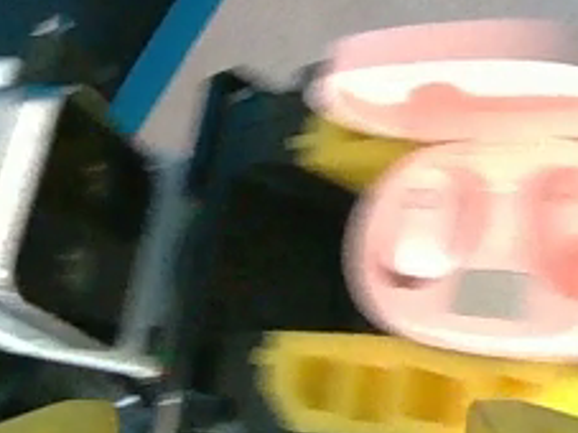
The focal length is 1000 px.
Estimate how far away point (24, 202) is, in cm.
17.3
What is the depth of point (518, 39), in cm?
16.0
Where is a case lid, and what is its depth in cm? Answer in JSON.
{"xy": [495, 82], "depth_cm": 16.8}
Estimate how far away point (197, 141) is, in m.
0.243
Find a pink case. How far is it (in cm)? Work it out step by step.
Position in the image: (507, 238)
Edges: (480, 352), (489, 21)
Size in the image = √((489 − 480)² + (352 − 21)²) = 331 px
Physical size ≈ 5.9 cm
Distance from the camera = focal length × physical size / size in the image = 1000 × 5.9 / 331 = 17.8 cm
